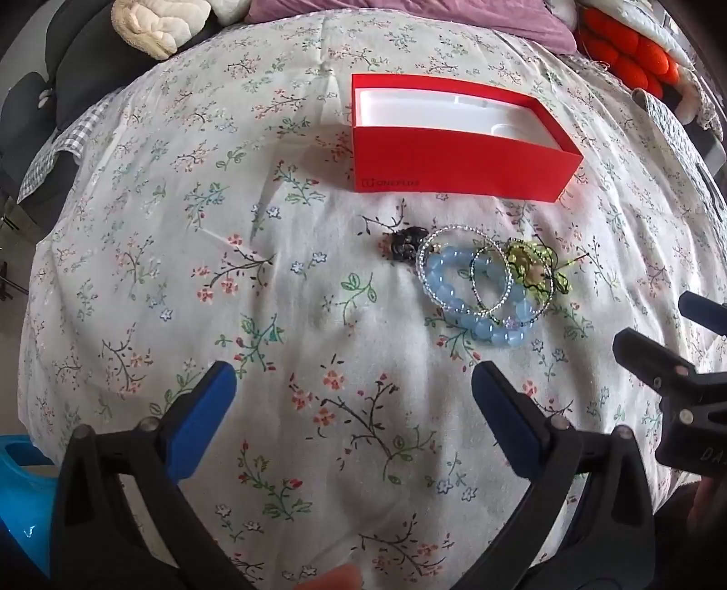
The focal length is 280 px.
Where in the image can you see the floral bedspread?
(226, 272)

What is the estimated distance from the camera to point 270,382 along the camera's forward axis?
0.465 ft

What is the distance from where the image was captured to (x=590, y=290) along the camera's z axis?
0.498ft

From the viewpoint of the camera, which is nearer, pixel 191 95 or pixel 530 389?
pixel 530 389

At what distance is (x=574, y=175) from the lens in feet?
0.664

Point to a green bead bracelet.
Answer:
(531, 268)

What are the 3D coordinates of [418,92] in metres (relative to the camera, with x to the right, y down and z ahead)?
(0.057, -0.165, 0.193)

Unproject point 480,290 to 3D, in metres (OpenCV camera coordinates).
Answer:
(0.082, 0.003, 0.163)

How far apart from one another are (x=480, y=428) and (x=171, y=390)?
17.8 cm

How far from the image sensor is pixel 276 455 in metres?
0.122

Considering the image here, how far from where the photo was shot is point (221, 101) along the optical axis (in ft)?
0.857

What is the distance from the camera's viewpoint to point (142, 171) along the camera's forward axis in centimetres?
23.5

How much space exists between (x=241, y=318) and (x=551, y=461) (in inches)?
6.42

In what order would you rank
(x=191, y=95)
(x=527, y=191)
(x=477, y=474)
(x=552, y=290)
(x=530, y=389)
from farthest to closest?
(x=191, y=95) → (x=527, y=191) → (x=552, y=290) → (x=530, y=389) → (x=477, y=474)

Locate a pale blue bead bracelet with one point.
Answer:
(477, 317)

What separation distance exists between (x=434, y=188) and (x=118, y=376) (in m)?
0.261

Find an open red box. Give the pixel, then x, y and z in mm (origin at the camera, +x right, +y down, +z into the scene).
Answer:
[454,167], at (71, -81, 170)

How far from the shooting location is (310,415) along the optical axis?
132 millimetres

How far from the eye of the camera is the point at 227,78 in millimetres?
286

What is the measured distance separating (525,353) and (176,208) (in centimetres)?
28.3
